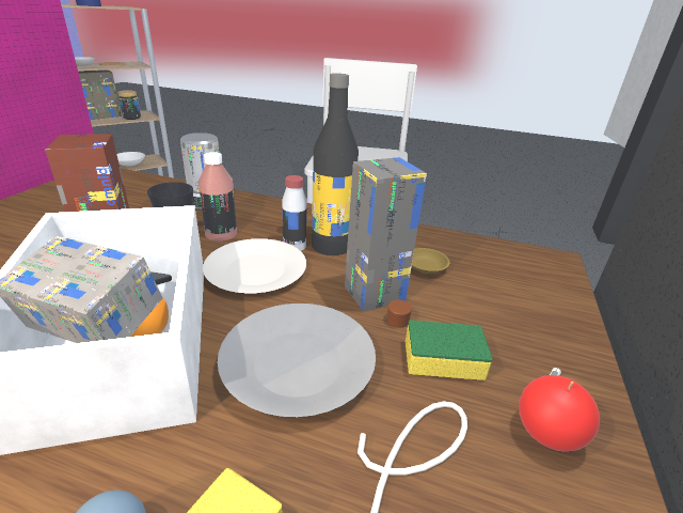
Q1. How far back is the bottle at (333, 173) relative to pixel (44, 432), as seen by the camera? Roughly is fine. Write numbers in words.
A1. Twenty-eight centimetres

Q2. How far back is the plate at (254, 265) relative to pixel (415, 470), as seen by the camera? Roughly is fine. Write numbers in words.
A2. Thirty centimetres

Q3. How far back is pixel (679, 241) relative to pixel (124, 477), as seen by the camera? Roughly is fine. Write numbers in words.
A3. Eighteen centimetres

